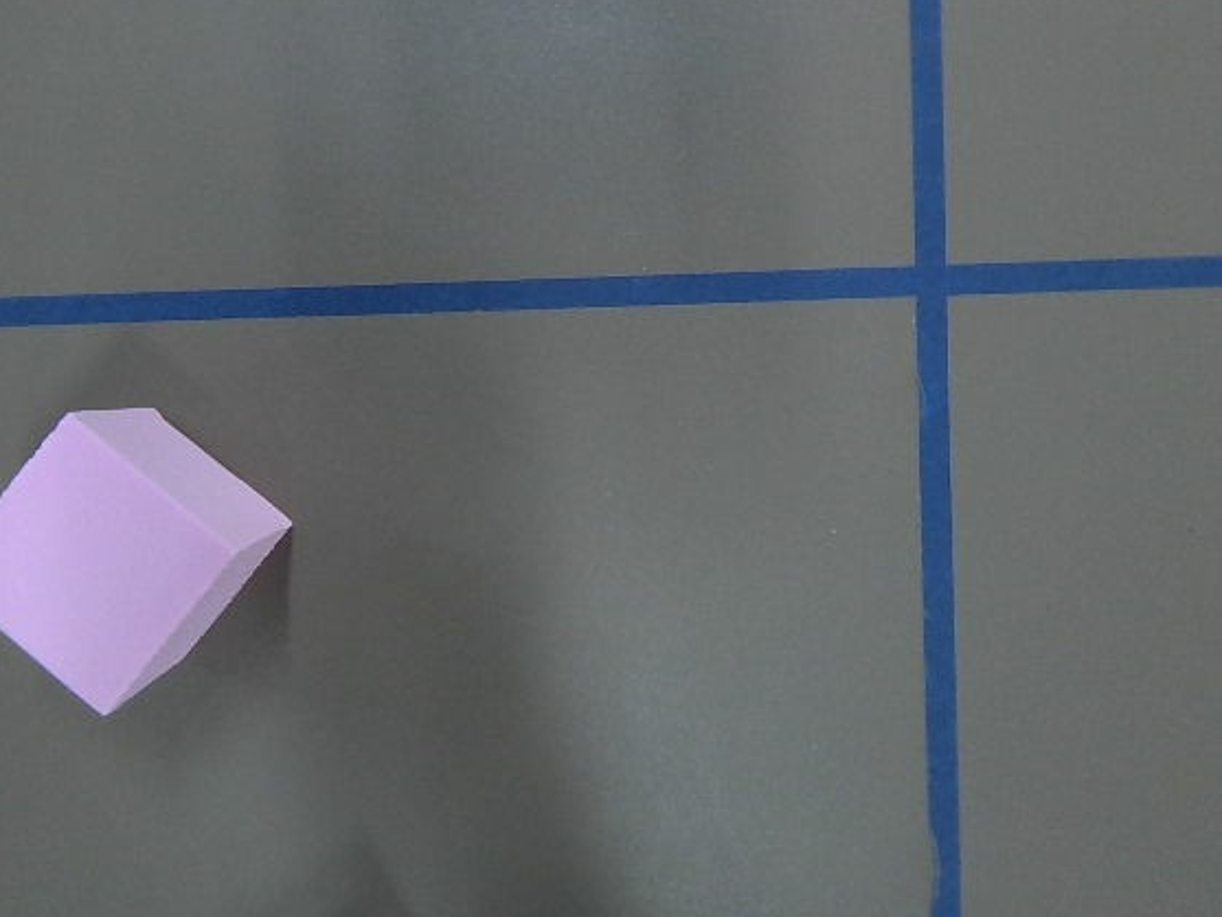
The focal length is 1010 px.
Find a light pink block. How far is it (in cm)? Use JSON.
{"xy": [121, 538], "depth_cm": 28.3}
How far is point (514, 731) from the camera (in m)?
0.347
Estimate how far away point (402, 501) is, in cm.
34.7
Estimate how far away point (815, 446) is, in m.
0.340
